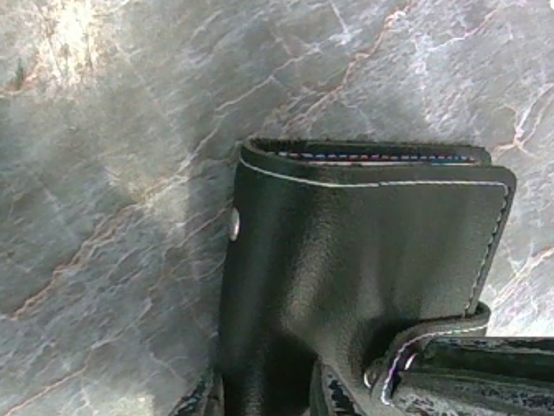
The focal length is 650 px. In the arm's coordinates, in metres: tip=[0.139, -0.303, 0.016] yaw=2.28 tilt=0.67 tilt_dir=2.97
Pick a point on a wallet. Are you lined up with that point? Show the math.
Wallet: pixel (366, 241)
Where the gripper would land if it went straight down: (268, 385)
Error right in the picture ~ 0.020 m
Error up in the picture ~ 0.034 m
Picture right, in the arm's axes = (cos(yaw), sin(yaw)) = (cos(2.28), sin(2.28)) = (-0.651, 0.759)
Picture up, in the arm's axes = (-sin(yaw), cos(yaw)) = (-0.759, -0.651)
Move = error right * picture right + error up * picture up = 0.020 * (-0.651, 0.759) + 0.034 * (-0.759, -0.651) = (-0.039, -0.007) m
New position = tip + move = (0.139, -0.303) + (-0.039, -0.007) = (0.100, -0.310) m
Length of the move = sqrt((-0.039)**2 + (-0.007)**2) = 0.040 m
Lined up (within 0.02 m)? 0.040 >= 0.02, so no
